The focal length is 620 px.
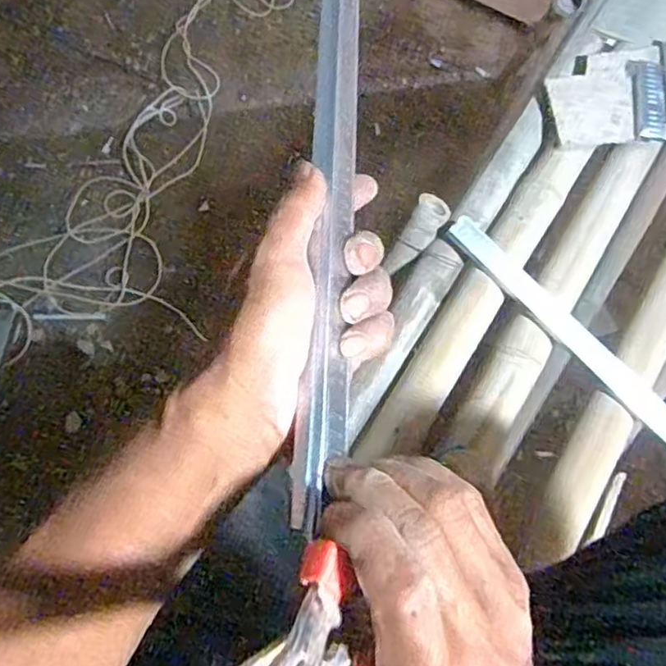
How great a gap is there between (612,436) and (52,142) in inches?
97.47

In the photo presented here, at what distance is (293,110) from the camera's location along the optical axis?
2546mm

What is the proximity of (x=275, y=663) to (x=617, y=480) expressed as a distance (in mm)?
572

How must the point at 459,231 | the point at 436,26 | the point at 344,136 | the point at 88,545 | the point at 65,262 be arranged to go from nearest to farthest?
1. the point at 88,545
2. the point at 344,136
3. the point at 459,231
4. the point at 65,262
5. the point at 436,26

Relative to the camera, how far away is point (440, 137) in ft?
8.03

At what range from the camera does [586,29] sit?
31.78 inches

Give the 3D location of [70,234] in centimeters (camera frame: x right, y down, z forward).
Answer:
(-100.8, -39.0, 237.0)

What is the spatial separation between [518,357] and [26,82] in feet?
8.30

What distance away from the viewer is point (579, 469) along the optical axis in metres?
0.67

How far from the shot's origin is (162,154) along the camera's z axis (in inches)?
97.47

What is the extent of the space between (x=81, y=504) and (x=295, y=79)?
2.64 m

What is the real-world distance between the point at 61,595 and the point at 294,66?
2.70 meters

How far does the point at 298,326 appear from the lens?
28.2 centimetres

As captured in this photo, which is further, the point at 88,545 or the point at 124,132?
the point at 124,132

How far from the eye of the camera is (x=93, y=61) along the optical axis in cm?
254.0

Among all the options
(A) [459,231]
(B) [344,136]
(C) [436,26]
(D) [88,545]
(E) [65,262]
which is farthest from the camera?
(C) [436,26]

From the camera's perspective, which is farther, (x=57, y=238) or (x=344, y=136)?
(x=57, y=238)

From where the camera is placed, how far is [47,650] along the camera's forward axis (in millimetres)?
276

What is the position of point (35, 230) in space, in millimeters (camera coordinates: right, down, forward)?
(-1176, -414, 2436)

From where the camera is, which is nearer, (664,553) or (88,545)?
(88,545)

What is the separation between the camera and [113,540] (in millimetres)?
278

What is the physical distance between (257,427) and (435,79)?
8.508 feet

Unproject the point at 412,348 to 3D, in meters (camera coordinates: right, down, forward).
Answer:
(0.089, 0.012, 0.714)
